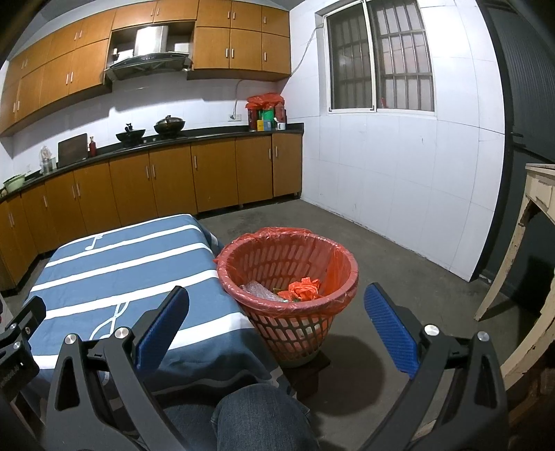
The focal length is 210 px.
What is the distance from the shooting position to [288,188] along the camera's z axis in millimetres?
2301

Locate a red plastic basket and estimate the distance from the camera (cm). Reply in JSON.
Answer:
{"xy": [295, 323], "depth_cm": 33.9}

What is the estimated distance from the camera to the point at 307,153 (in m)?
2.15

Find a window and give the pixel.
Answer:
(382, 59)

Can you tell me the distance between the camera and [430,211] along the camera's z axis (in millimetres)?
1134

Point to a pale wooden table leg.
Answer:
(513, 243)

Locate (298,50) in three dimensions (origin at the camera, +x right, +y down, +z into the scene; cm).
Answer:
(24.0, -192.7, 176.2)

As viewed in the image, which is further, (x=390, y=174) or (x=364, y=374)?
(x=390, y=174)

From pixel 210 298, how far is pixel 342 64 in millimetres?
2282

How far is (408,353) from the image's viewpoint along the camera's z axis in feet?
0.20

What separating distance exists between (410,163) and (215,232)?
155.6 cm

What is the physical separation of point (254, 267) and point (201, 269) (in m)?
0.16

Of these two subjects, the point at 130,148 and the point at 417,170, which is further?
the point at 130,148

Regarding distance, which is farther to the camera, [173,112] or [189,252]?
[173,112]

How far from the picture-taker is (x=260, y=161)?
2023mm

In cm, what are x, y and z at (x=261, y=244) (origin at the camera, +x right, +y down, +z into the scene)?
(-3.9, 4.7, 52.7)

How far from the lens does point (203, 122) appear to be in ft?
6.85

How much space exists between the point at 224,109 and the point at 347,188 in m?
1.62

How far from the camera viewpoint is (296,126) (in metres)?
2.16

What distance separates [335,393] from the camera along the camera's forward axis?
52.7cm
